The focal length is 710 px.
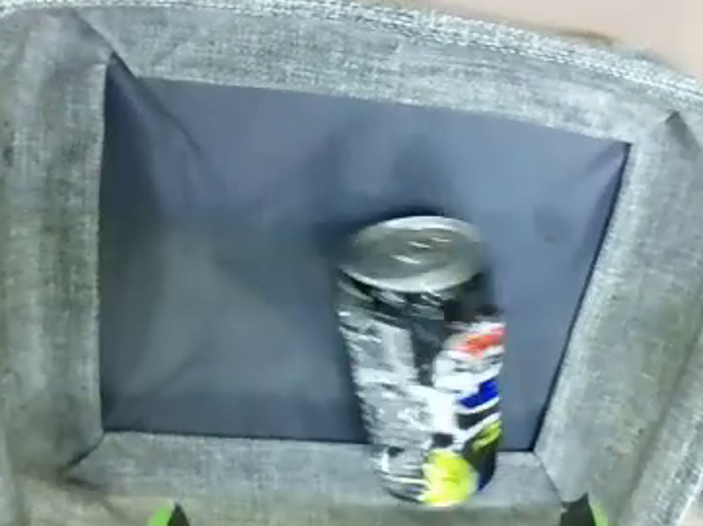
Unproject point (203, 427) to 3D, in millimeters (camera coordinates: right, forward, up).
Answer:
(-67, 309, -74)

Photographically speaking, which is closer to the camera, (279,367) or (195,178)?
(195,178)

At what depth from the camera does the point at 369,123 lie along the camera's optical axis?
0.877ft

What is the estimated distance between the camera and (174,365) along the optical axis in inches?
11.66

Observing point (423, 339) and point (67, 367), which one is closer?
point (423, 339)

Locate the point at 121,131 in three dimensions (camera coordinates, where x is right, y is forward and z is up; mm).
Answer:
(-87, 257, 51)

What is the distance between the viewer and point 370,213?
0.919ft

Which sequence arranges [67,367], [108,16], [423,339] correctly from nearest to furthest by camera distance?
1. [108,16]
2. [423,339]
3. [67,367]

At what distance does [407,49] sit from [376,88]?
23 millimetres

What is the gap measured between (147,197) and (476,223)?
131 millimetres

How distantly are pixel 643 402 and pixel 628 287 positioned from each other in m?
0.052

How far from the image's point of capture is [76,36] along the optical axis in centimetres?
23.1

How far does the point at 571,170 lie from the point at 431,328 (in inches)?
3.56

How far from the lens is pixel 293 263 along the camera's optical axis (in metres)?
0.286

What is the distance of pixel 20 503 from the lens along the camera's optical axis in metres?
0.266

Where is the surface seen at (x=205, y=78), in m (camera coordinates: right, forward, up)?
(-0.053, 0.254, 0.069)

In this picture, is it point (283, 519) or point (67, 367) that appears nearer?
point (67, 367)

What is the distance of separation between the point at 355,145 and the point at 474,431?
123 mm

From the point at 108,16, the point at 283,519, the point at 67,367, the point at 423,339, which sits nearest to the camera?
the point at 108,16

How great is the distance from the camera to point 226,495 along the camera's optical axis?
1.028 feet

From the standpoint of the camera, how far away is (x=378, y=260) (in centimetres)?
26.2

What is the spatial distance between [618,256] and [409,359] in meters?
0.106

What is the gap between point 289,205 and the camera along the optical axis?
0.907 feet
